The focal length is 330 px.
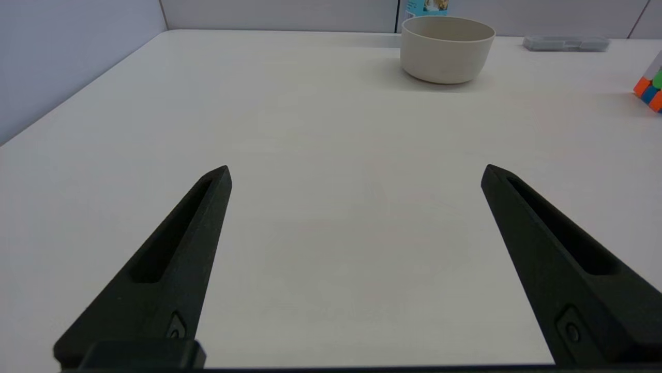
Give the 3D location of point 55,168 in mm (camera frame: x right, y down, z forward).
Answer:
(-244, -20, 286)

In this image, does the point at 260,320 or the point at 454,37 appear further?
the point at 454,37

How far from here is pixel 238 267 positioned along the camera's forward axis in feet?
0.692

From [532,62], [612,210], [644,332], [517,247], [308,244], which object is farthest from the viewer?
[532,62]

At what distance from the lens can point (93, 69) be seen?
427mm

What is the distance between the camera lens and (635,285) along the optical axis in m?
0.071

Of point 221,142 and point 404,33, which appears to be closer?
point 221,142

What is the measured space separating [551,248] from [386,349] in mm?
115

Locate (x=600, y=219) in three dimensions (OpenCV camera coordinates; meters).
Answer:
(0.196, 0.021, 0.245)

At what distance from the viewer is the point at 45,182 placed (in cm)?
27.2

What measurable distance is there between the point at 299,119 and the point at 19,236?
24.2 cm

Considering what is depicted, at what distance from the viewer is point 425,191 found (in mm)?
267

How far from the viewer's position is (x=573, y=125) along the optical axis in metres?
0.348

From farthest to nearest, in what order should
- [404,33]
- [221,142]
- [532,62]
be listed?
[532,62] > [404,33] > [221,142]

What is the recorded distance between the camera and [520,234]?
0.322 ft

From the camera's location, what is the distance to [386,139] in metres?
0.324

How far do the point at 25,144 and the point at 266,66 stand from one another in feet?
0.918

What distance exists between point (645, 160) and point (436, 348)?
0.286 metres

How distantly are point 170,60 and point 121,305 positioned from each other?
504mm

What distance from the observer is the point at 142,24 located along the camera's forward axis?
52.8cm

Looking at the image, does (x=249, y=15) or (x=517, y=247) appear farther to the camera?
(x=249, y=15)

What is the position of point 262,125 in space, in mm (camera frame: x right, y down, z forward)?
(-75, -68, 343)

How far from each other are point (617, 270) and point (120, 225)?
0.271 m
